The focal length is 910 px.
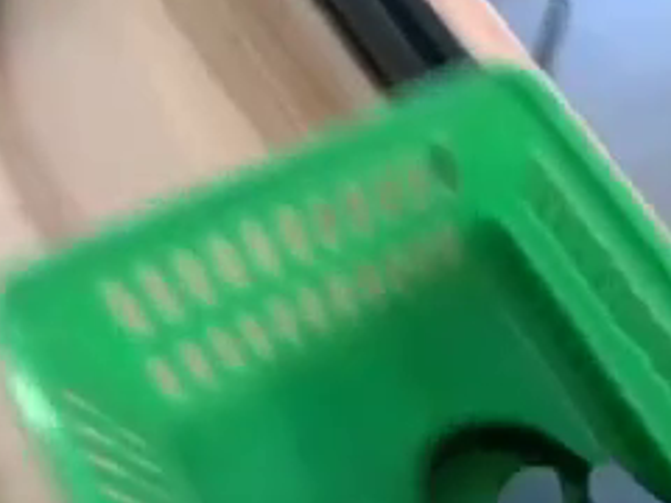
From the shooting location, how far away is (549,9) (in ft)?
4.732

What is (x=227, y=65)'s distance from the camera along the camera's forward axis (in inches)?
10.43

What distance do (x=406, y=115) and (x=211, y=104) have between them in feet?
0.291

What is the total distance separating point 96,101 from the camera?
0.260m

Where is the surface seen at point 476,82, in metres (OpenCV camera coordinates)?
(0.029, -0.034, 0.184)

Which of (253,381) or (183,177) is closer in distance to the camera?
(253,381)

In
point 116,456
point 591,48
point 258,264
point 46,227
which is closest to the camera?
point 116,456

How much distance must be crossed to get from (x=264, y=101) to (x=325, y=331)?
0.075 m

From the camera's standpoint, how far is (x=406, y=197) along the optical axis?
0.649ft

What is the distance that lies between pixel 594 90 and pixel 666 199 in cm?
21.3

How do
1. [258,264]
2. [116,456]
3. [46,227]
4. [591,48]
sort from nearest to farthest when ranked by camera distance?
[116,456]
[258,264]
[46,227]
[591,48]

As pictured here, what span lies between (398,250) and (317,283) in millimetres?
20

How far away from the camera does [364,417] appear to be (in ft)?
0.674

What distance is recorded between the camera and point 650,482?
187 mm

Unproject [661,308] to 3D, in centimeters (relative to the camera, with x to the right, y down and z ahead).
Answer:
(6.3, 1.1, 16.7)

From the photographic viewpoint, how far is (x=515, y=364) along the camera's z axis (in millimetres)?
209

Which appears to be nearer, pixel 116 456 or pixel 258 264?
pixel 116 456

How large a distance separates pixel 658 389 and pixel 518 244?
0.161ft

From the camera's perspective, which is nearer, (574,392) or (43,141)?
(574,392)

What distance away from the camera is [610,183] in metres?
0.171

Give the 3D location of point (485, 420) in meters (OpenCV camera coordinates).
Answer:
(0.034, 0.039, 0.203)

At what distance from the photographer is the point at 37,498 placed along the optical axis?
0.205 m
